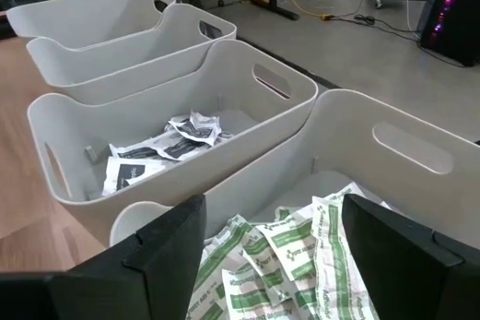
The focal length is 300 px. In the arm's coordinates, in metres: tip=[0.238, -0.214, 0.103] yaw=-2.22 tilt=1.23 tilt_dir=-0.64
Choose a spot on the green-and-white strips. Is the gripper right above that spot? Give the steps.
Green-and-white strips: pixel (291, 251)
Going straight down, the gripper lands at: (277, 287)
Offset right in the picture ≈ 0.009 m
Offset up in the picture ≈ 0.018 m
Picture right, in the arm's axes = (cos(yaw), sin(yaw)) = (cos(-2.22), sin(-2.22)) = (-0.605, -0.797)
Picture up, in the arm's axes = (-sin(yaw), cos(yaw)) = (0.797, -0.605)
Move = offset right × picture right + offset up × picture up = 0.009 × (-0.605, -0.797) + 0.018 × (0.797, -0.605) = (0.009, -0.018) m
New position = tip + move = (0.238, -0.214) + (0.009, -0.018) = (0.247, -0.232) m
Distance to move = √(0.009² + (-0.018)²) = 0.02012 m
Lined up (within 0.02 m)? 0.02012 ≥ 0.02, so no
